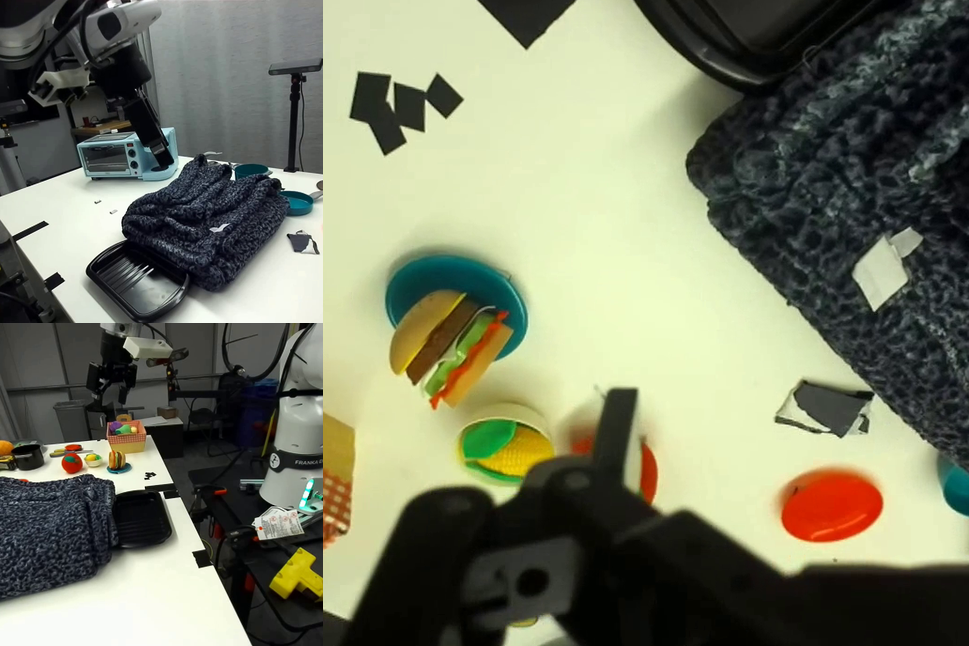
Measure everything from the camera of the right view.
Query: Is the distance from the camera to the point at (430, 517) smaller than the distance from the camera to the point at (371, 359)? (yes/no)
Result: yes
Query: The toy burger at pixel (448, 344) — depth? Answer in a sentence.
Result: I'd estimate 49.3 cm.
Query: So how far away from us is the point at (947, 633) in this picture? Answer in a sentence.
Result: That's 8.2 cm.
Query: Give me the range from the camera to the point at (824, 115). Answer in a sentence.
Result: Its depth is about 35.9 cm.
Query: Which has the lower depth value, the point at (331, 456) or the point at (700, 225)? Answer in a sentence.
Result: The closer one is the point at (700, 225).
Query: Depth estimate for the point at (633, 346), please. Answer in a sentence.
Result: It's roughly 54.8 cm from the lens.
